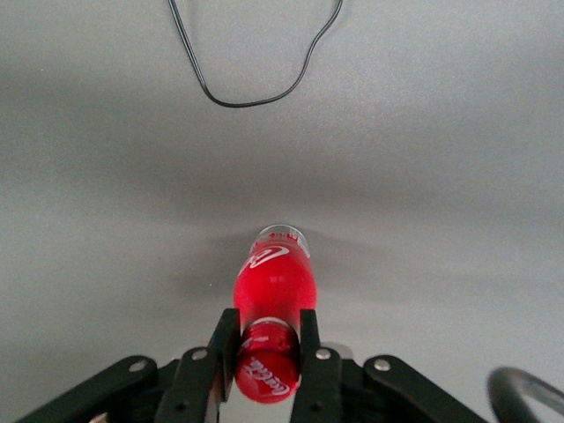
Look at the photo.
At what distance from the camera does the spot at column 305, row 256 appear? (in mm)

The z-distance from the camera to the spot at column 305, row 256 is 237 millimetres.

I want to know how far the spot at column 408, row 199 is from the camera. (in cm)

The spot at column 408, row 199 appears at a camera distance of 30.4 centimetres.

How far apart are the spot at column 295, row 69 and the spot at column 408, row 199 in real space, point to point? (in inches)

The direct distance between the spot at column 295, row 69 and the spot at column 408, row 199 works out to 5.9 inches.

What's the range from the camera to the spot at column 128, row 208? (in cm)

The camera sees the spot at column 128, row 208 at a depth of 29.9 centimetres.

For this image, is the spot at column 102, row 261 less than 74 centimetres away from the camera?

yes

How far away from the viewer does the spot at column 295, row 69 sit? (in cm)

Seen from the camera, the spot at column 295, row 69 lies at a depth of 28.5 centimetres.

